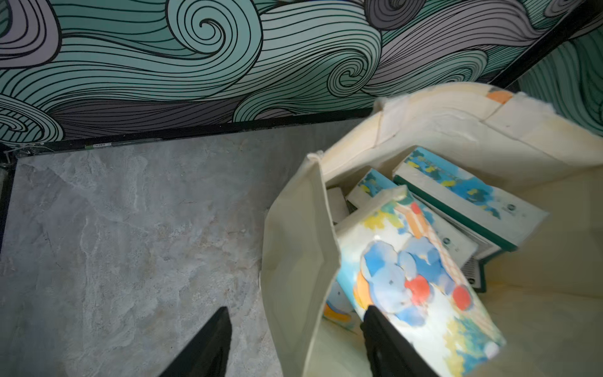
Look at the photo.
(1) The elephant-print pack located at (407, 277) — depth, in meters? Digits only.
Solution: 0.172
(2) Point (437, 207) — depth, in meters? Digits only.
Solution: 0.261
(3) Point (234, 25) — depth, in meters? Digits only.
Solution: 0.340
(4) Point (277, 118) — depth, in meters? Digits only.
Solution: 0.541
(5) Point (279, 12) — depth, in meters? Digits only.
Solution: 0.342
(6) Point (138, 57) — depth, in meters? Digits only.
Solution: 0.341
